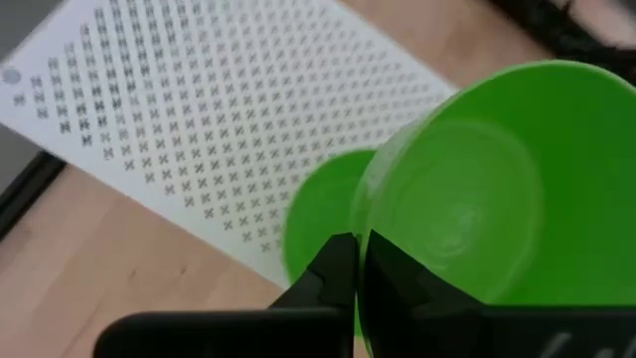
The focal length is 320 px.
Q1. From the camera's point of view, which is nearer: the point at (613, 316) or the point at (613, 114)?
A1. Between the point at (613, 316) and the point at (613, 114), the lens is nearest to the point at (613, 316).

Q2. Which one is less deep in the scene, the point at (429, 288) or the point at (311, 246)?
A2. Measured from the camera, the closer of the point at (429, 288) and the point at (311, 246) is the point at (429, 288).

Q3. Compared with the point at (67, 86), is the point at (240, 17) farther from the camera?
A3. yes

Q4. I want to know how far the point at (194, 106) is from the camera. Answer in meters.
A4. The range from the camera to the point at (194, 106) is 0.237 metres.

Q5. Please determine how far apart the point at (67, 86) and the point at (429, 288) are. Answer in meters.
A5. As the crow flies, the point at (67, 86) to the point at (429, 288) is 0.263 metres.

